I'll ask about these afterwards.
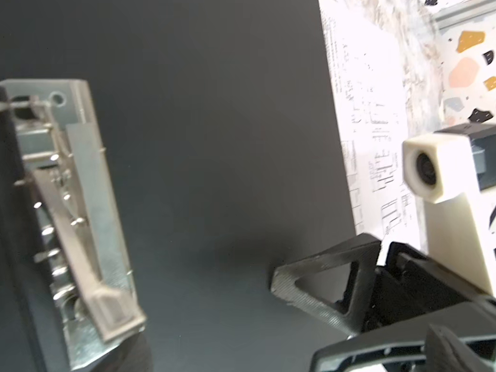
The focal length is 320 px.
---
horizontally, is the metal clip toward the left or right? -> left
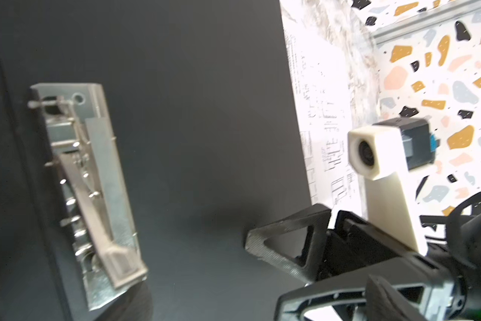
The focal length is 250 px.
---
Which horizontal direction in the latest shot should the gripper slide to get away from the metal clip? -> right
